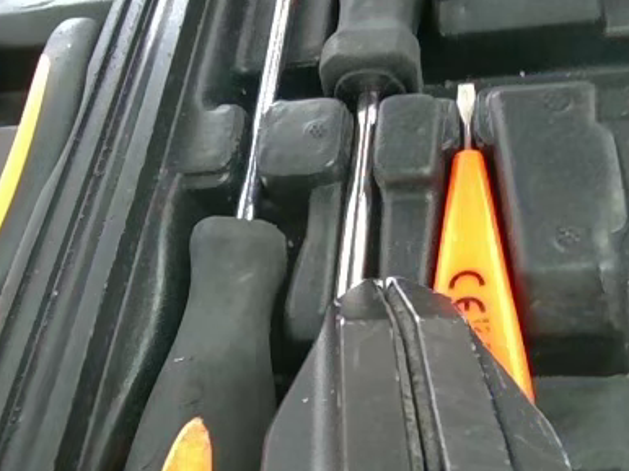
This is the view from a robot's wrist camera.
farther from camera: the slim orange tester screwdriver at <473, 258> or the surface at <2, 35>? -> the surface at <2, 35>
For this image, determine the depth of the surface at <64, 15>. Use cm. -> about 16.4 centimetres
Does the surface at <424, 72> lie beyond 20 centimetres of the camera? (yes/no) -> no
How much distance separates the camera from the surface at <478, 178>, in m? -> about 0.113 metres
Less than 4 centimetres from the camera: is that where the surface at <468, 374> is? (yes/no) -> no
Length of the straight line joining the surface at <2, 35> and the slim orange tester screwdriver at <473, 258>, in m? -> about 0.132 metres
